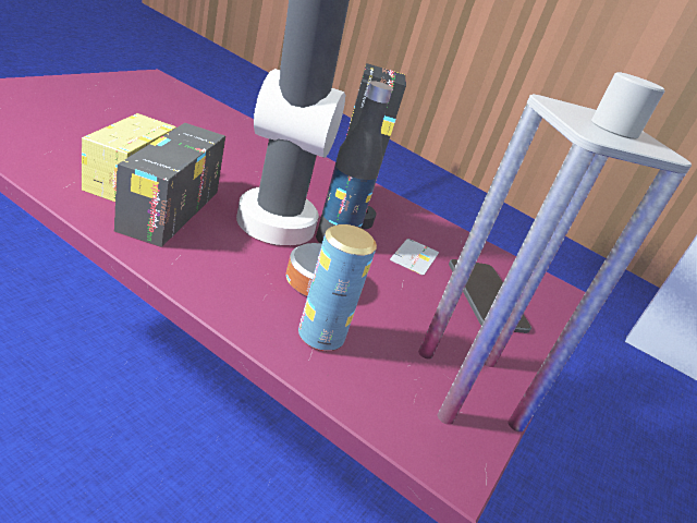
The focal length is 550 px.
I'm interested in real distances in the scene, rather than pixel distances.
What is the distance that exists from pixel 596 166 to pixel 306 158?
35.0 cm

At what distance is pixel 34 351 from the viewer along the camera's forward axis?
4.710 feet

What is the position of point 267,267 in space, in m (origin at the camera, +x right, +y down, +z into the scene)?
(-0.104, 0.008, 0.705)

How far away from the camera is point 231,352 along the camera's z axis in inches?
22.72

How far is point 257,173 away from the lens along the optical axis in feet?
3.044

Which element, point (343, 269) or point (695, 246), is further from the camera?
point (695, 246)

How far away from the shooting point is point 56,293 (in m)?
1.633

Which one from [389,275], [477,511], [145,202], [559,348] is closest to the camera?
[477,511]

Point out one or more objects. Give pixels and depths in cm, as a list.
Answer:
- card (414, 256): 82.9 cm
- bottle (356, 165): 71.6 cm
- cylinder (627, 106): 42.7 cm
- box (167, 183): 63.6 cm

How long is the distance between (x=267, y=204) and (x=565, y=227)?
0.383 meters

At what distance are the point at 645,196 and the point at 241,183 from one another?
0.604m

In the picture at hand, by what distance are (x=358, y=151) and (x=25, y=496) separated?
1.002m

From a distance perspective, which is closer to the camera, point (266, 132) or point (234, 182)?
point (266, 132)

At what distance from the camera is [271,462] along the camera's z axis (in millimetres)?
1344

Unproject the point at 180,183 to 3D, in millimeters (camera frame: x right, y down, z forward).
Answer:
(-205, -95, 673)

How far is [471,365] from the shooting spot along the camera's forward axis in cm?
51.7

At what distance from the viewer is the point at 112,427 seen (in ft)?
4.296

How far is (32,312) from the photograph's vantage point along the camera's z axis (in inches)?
60.91
